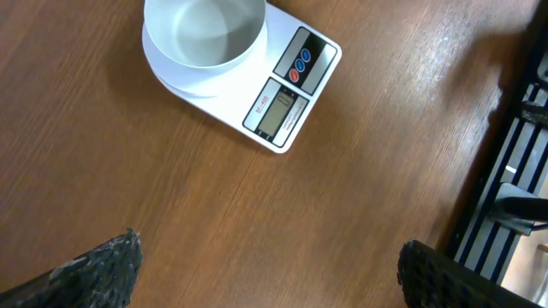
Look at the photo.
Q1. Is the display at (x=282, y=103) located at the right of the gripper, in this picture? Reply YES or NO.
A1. YES

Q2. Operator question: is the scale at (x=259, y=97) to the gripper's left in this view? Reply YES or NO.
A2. YES

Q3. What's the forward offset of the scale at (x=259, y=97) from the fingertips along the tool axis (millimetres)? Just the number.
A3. 253

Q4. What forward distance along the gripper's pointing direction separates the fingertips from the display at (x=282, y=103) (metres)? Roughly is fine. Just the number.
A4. 0.25

